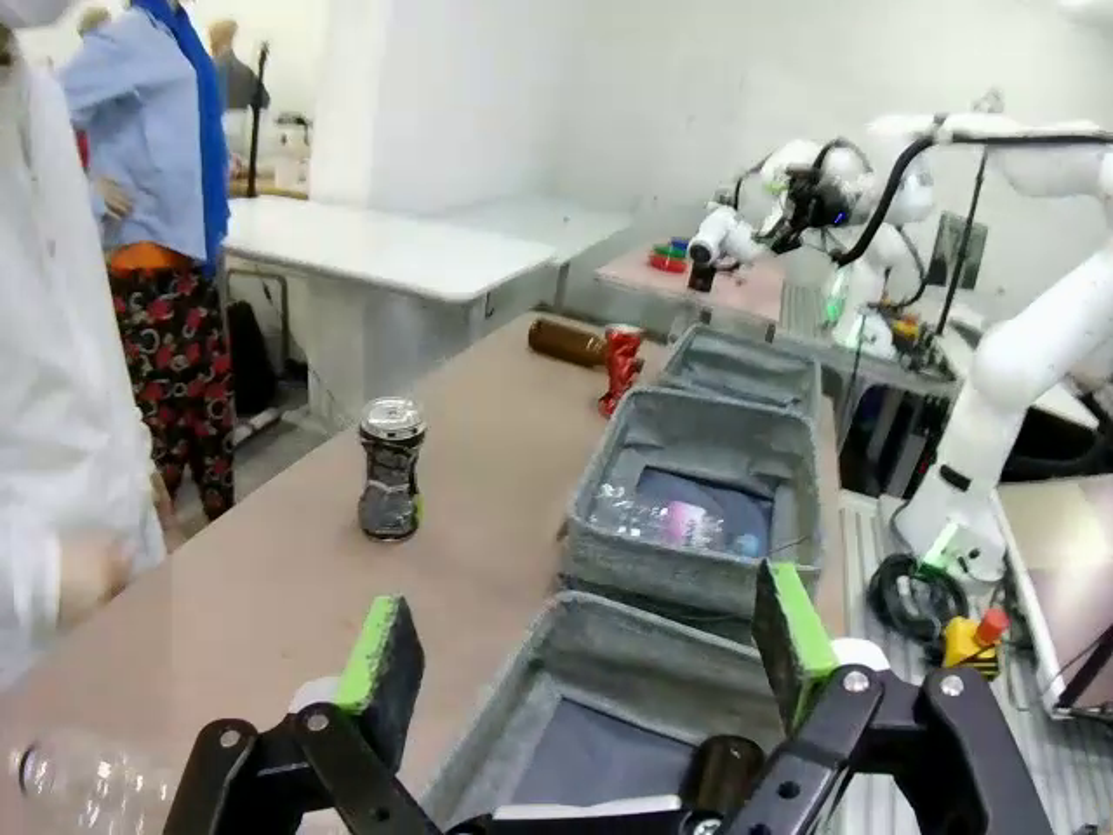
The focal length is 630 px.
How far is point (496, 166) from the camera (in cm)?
272.1
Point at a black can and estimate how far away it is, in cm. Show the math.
Pixel: (392, 467)
Edges: (392, 397), (392, 540)
Size in the image = 540 - 397 = 143 px
True size ≈ 13.2 cm
Distance = focal length * true size / size in the image = 630 * 13.2 / 143 = 58.2 cm
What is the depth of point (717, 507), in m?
0.690
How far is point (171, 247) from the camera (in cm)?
113.9
